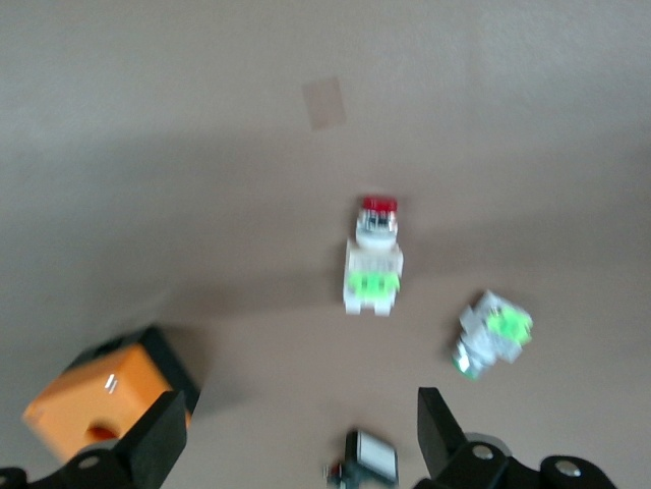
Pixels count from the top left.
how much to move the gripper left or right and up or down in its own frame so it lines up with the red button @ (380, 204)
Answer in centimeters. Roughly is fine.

4cm right, 8cm up

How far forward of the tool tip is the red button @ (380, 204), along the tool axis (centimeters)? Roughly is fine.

~11cm

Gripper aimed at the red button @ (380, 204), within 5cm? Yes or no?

no

